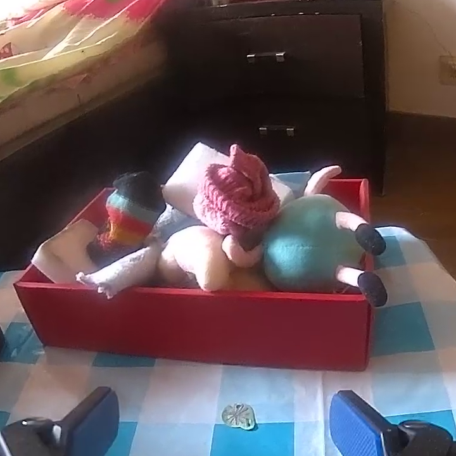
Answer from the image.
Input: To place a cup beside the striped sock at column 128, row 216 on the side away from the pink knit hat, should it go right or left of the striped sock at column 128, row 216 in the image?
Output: left
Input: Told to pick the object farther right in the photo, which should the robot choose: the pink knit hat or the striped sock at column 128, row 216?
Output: the pink knit hat
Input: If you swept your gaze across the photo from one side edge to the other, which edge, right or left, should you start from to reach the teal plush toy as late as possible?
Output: left
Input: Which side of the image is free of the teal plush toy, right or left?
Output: left
